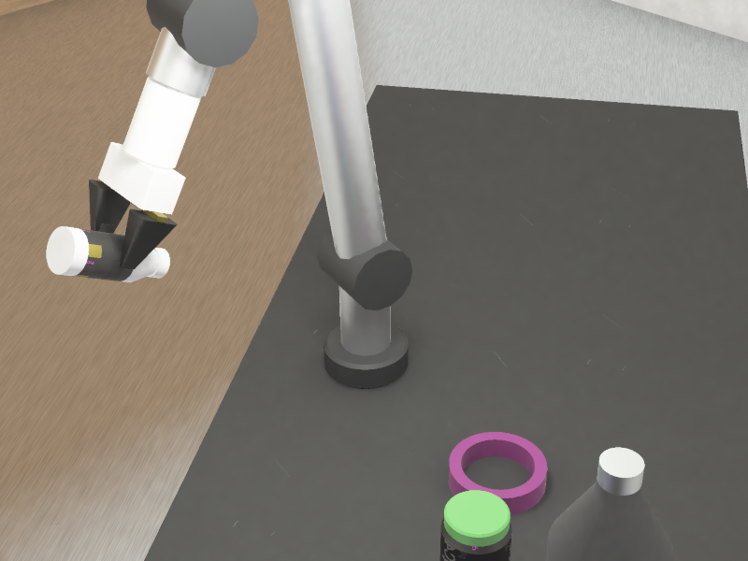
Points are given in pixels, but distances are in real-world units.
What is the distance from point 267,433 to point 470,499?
314 millimetres

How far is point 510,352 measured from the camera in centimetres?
140.5

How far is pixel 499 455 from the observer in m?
1.250

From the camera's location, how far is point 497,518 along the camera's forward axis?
103.1cm

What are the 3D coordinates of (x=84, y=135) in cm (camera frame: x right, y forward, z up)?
(-82.7, 334.8, 41.6)

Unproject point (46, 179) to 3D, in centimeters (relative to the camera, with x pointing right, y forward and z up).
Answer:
(-87.6, 313.0, 27.1)

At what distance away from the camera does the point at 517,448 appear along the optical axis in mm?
1234

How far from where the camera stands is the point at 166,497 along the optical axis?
2.111m

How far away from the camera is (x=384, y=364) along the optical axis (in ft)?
4.382

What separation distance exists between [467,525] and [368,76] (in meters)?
2.782

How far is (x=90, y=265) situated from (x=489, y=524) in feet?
1.426

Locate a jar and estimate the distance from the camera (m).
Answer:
(476, 528), 1.021 m

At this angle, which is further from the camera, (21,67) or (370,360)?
(21,67)

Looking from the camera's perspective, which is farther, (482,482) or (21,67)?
(21,67)

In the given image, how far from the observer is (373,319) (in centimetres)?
131.9

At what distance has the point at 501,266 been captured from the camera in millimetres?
1564

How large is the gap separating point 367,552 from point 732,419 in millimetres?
447

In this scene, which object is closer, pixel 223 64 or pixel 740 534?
pixel 223 64
